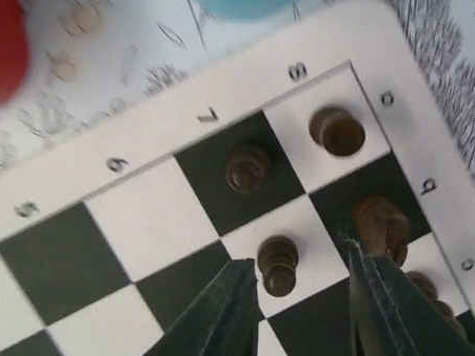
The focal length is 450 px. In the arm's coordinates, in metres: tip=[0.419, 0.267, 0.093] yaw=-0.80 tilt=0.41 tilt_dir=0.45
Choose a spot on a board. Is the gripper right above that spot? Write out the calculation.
Board: at (42, 276)
Spot straight below the gripper: (288, 200)
Gap right in the picture ≈ -0.092 m
Gap up in the picture ≈ -0.026 m
Picture right, in the arm's axes = (cos(yaw), sin(yaw)) = (cos(-0.80), sin(-0.80)) = (0.697, -0.717)
Picture up, in the arm's axes = (-sin(yaw), cos(yaw)) = (0.717, 0.697)
Move = gap right × picture right + gap up × picture up = -0.092 × (0.697, -0.717) + (-0.026) × (0.717, 0.697) = (-0.083, 0.048) m
Target = tip + move = (0.419, 0.267) + (-0.083, 0.048) = (0.336, 0.315) m
Length of the move = √((-0.083)² + 0.048²) = 0.096 m
Lined up (within 0.02 m)? 0.096 ≥ 0.02, so no
